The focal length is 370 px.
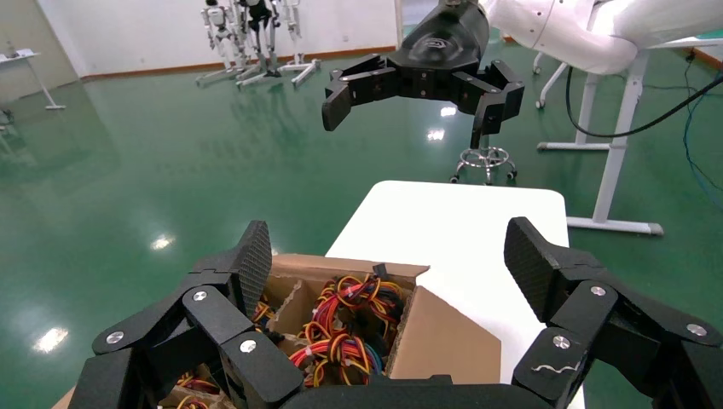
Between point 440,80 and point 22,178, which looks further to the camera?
point 22,178

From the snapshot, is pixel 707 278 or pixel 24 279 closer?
pixel 707 278

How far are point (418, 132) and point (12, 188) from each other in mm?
3478

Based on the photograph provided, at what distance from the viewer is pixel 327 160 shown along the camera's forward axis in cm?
303.5

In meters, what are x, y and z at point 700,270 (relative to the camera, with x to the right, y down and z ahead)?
(1.492, 0.274, 1.627)

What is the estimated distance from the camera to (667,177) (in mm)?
2311

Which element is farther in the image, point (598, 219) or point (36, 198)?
point (36, 198)

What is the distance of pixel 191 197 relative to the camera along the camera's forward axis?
2722mm

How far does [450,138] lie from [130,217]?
254.8cm

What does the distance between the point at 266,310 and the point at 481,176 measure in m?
2.07

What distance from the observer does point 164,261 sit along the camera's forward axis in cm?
213.9

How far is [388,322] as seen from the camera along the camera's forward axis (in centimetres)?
42.4

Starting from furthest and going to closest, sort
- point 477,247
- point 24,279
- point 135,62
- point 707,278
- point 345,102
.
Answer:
1. point 135,62
2. point 24,279
3. point 707,278
4. point 477,247
5. point 345,102

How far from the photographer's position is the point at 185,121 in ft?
13.53

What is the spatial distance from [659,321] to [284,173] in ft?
9.62

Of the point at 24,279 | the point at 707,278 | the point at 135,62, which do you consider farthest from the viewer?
the point at 135,62

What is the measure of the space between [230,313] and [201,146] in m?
3.78

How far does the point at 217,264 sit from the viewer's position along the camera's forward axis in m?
0.12

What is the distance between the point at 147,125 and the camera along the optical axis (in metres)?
4.10

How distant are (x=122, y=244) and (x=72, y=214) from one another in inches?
27.57

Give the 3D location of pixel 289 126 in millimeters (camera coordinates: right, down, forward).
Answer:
(-748, -838, 3780)

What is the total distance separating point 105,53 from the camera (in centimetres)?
624.6

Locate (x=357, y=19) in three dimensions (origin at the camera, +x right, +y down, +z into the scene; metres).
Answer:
(-0.083, -2.989, 5.818)
